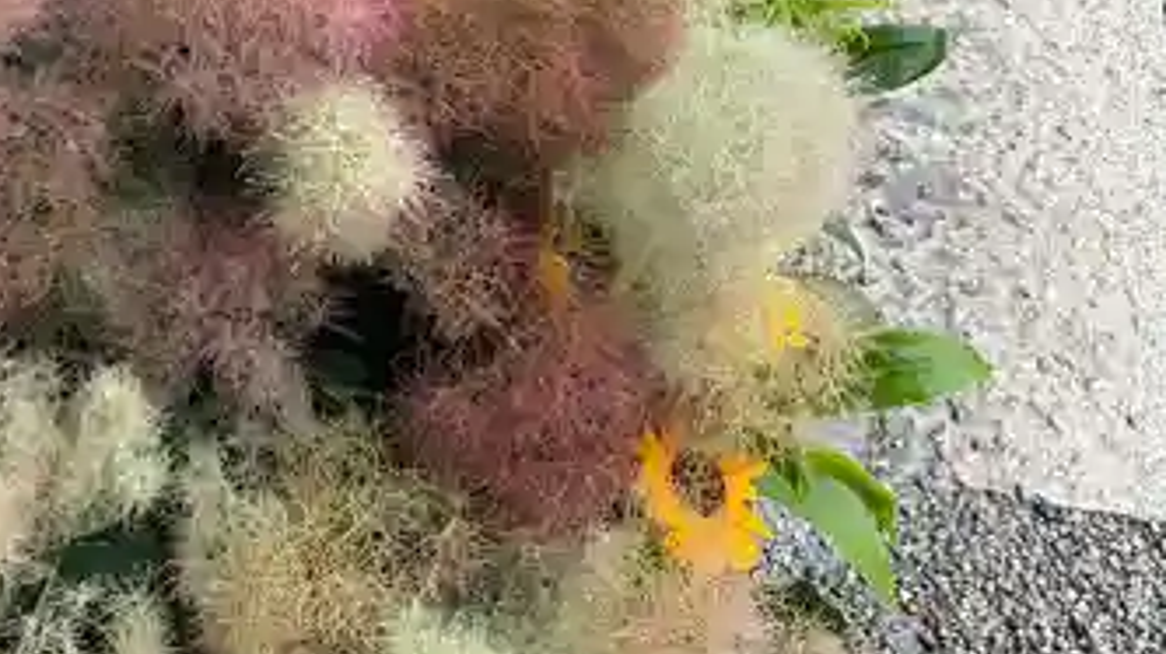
- Compared to 0.2 ft, is the yellow flower near (705,529) wider? Answer yes or no.
- yes
